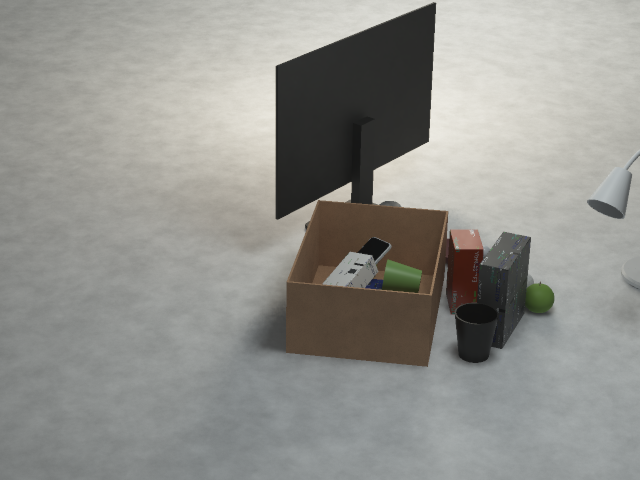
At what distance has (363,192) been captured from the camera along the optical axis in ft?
11.673

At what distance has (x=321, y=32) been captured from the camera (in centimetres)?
491.9

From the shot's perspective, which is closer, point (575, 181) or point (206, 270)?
point (206, 270)

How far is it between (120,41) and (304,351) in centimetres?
205.4

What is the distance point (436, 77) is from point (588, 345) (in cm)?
162.3

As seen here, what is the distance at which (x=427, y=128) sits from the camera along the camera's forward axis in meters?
3.754

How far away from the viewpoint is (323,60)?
3.313 m

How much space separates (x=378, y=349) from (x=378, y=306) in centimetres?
10.3

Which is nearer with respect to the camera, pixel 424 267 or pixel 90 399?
pixel 90 399

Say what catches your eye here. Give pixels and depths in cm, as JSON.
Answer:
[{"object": "cup", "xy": [401, 278], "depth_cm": 311.7}]

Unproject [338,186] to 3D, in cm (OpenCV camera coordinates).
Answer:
(4.5, -12.9, 351.2)

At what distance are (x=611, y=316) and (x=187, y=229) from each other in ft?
3.453

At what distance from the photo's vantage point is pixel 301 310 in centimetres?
302.2

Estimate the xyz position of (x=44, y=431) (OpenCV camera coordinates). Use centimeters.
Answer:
(-53.0, 36.8, 280.5)

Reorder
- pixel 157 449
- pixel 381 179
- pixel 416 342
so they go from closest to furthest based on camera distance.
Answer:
pixel 157 449 < pixel 416 342 < pixel 381 179

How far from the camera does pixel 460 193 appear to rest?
3794mm

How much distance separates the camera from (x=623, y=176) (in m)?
3.023

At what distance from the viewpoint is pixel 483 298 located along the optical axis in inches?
120.70
